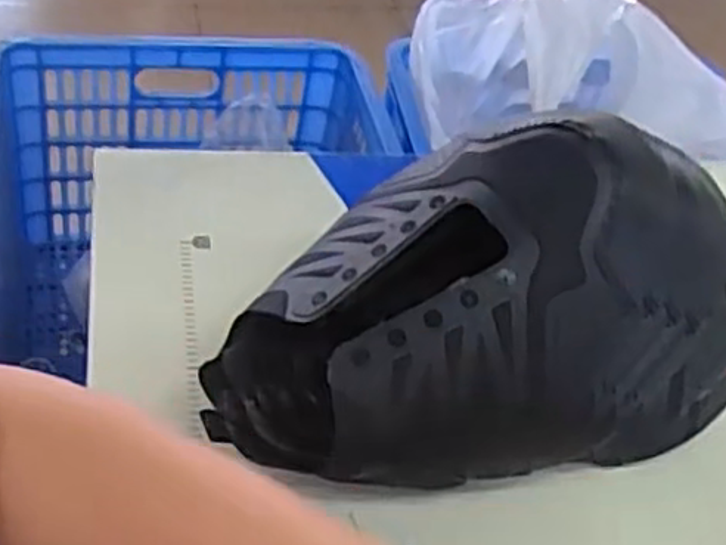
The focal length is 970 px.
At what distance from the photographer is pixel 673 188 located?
1.628 ft

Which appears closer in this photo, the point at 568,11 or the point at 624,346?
the point at 624,346

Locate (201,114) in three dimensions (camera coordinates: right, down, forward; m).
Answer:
(-0.188, -0.184, 1.115)

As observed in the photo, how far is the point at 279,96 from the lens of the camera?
1.127m

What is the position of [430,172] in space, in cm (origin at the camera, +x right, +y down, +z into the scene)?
(3.4, -5.1, 49.9)

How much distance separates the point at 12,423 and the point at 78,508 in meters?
0.043

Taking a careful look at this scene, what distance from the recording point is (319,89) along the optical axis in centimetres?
113.6

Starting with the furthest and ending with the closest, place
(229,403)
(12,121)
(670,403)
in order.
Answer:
1. (12,121)
2. (670,403)
3. (229,403)

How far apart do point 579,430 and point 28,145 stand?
0.815m

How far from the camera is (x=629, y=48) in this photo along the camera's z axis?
1042 mm

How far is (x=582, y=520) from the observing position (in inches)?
19.22

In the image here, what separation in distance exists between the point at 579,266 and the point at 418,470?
121 millimetres

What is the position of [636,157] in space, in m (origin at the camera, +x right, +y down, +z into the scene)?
(0.129, -0.055, 0.473)

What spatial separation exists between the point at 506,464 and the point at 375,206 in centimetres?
14.3

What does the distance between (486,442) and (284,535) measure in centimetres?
14.1

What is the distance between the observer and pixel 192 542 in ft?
1.205

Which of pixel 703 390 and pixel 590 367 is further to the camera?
pixel 703 390

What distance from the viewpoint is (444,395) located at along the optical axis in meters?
0.453

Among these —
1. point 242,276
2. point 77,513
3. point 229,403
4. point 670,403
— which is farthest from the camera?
point 242,276

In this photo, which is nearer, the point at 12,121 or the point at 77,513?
the point at 77,513

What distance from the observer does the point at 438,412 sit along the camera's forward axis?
45.6 centimetres

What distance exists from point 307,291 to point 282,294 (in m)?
0.016

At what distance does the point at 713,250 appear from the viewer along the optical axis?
51.9cm
